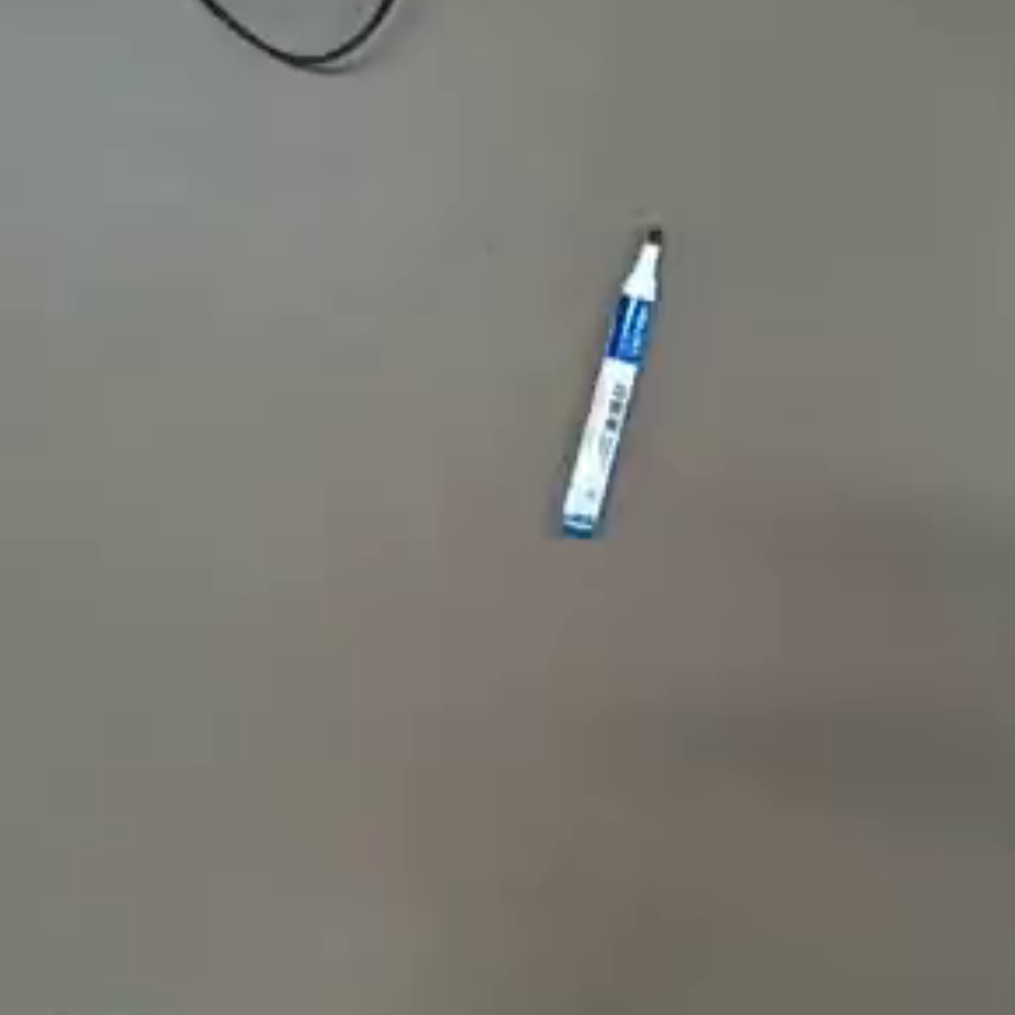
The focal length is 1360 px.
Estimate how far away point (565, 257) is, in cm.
58.9
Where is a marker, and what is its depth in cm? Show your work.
Position in the image: (607, 386)
Opposite edges: (575, 532), (655, 228)
Size in pixels = √((655 - 575)² + (532 - 228)²) = 314 px
Real size ≈ 13.6 cm
Distance from the camera = focal length × real size / size in pixels = 1360 × 13.6 / 314 = 58.9 cm
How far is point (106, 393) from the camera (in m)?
0.593
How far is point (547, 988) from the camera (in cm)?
66.0
